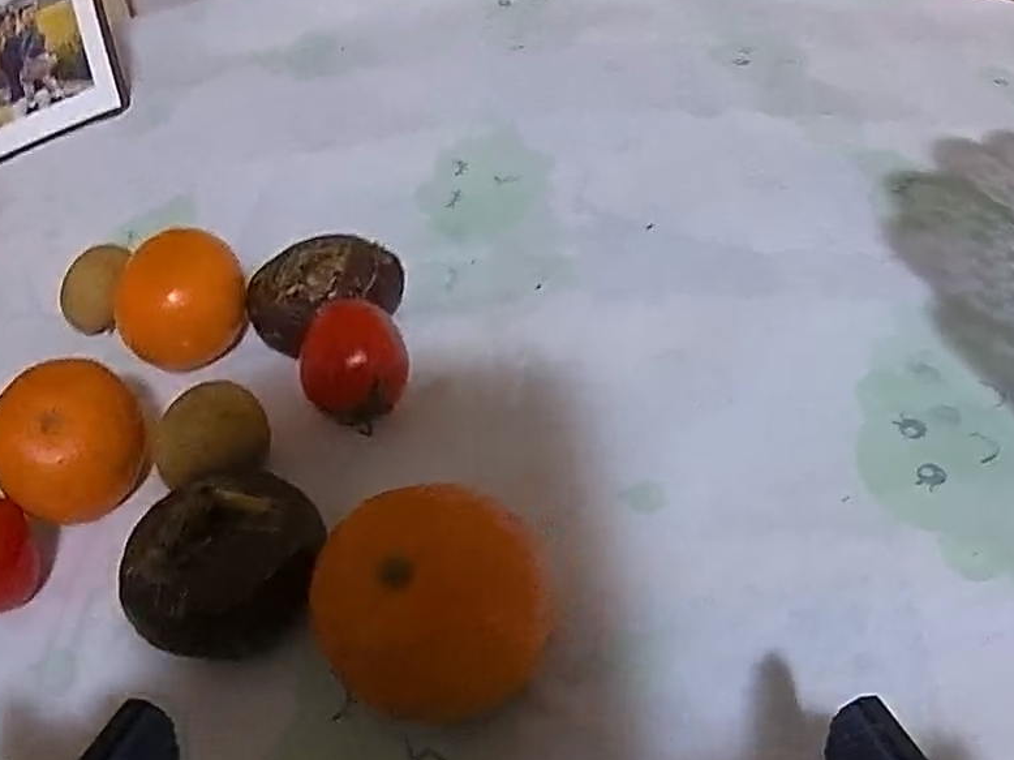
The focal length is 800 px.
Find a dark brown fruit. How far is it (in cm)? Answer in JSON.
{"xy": [333, 266], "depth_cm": 19.4}
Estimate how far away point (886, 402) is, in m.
0.17
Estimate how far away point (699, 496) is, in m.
0.16
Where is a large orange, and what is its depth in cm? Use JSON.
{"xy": [426, 596], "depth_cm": 11.7}
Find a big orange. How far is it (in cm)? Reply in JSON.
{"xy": [180, 308], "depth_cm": 19.1}
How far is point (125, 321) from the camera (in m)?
0.20
